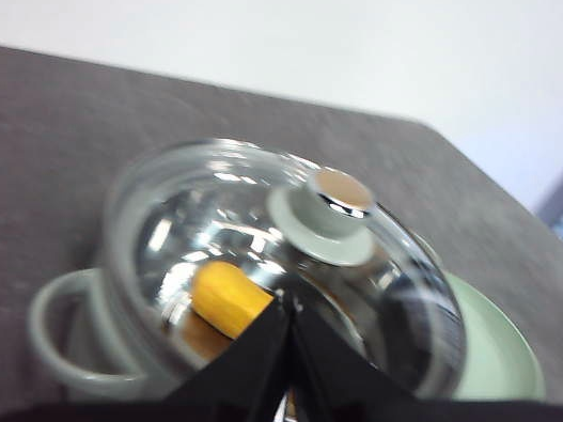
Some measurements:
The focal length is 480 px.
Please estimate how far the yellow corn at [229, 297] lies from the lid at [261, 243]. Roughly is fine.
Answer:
61mm.
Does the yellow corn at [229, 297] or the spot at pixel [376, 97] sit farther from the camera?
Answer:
The spot at pixel [376, 97].
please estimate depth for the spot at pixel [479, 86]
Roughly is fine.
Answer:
1110mm.
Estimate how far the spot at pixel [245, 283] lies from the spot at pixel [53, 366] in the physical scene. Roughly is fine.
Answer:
156mm.
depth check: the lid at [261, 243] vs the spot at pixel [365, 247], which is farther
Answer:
The lid at [261, 243].
